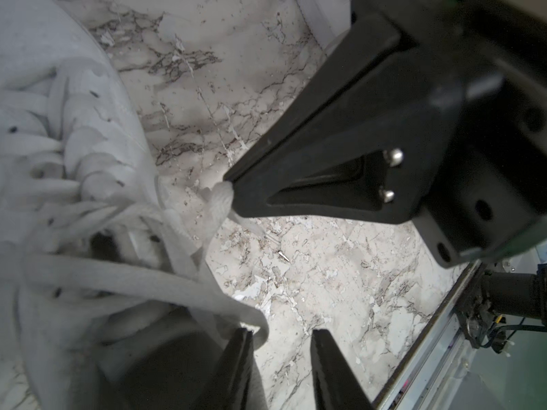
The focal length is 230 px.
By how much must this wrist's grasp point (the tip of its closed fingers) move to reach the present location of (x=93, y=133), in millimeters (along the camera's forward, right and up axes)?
(3, -77, 80)

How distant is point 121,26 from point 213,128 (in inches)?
4.00

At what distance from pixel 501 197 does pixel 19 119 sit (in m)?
0.177

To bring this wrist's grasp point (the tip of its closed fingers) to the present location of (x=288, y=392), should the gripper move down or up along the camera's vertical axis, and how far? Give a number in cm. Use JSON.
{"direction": "down", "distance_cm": 10.8}

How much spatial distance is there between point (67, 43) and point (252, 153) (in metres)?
0.116

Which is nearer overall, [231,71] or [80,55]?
[80,55]

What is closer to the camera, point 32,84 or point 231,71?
point 32,84

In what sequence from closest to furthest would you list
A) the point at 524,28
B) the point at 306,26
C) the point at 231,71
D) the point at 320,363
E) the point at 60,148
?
the point at 524,28 → the point at 320,363 → the point at 60,148 → the point at 231,71 → the point at 306,26

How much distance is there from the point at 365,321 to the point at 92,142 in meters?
0.287

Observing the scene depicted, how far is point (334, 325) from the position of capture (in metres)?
0.241

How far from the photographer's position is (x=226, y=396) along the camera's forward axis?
6.1 centimetres

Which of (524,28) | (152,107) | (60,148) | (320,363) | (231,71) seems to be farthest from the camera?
(231,71)

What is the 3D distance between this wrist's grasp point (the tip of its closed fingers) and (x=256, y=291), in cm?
11.7

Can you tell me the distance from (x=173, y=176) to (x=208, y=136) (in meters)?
0.047

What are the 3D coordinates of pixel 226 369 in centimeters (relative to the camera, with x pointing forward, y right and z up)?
(6.9, -1.4, -4.7)

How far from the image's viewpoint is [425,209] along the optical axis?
87 mm

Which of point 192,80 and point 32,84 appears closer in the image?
point 32,84

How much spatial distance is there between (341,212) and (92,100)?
0.119 metres

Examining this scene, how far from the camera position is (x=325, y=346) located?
3.16 inches

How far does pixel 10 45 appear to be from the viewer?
0.369ft

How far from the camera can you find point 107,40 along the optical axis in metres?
0.189

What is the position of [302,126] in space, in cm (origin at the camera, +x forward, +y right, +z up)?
(7.9, 1.0, 2.5)

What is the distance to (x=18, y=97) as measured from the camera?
0.342ft

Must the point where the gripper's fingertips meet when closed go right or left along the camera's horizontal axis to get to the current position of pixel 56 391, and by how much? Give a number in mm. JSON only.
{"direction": "left", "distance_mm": 76}

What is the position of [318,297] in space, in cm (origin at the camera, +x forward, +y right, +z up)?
(23.7, 4.8, -9.1)

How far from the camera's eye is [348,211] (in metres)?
0.097

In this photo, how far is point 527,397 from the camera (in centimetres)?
39.8
